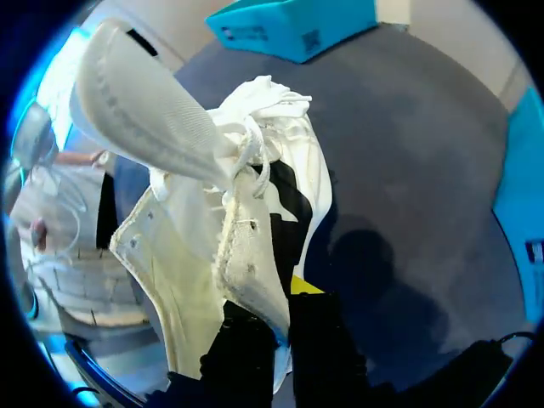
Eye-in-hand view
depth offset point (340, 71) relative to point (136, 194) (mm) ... -133
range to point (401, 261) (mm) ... 165
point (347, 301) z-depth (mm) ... 177
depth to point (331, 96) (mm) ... 227
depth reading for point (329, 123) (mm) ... 221
